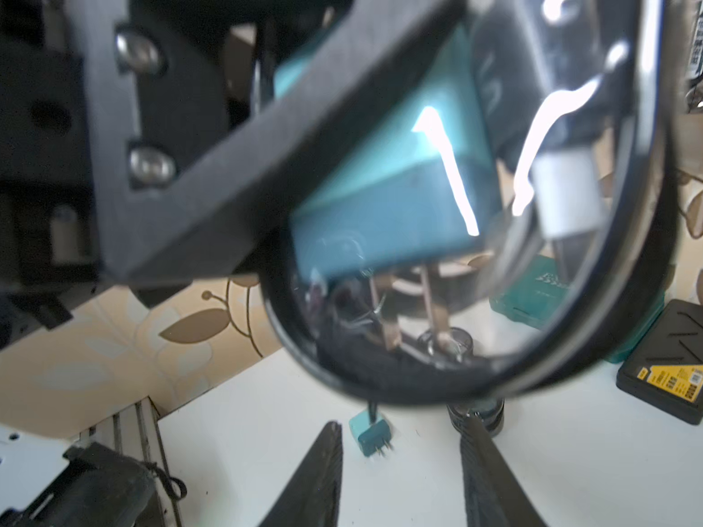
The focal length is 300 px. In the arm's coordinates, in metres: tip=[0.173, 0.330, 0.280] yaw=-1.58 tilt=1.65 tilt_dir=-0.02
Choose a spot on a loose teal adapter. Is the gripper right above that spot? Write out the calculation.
Loose teal adapter: pixel (372, 434)
Going straight down, the gripper lands: below the image
Offset right in the image ~ -0.074 m
Offset up in the image ~ 0.218 m
Image right, in the arm's axes = (cos(yaw), sin(yaw)) = (cos(-1.58), sin(-1.58)) = (-0.009, -1.000)
Image up, in the arm's axes = (-sin(yaw), cos(yaw)) = (1.000, -0.009)
Move = offset right * image right + offset up * image up = -0.074 * (-0.009, -1.000) + 0.218 * (1.000, -0.009) = (0.219, 0.072) m
Target = tip + move = (0.173, 0.330) + (0.219, 0.072) = (0.392, 0.402) m
Distance to move = sqrt(0.219**2 + 0.072**2) = 0.231 m
Lined up (within 0.02 m)? 0.231 >= 0.02, so no
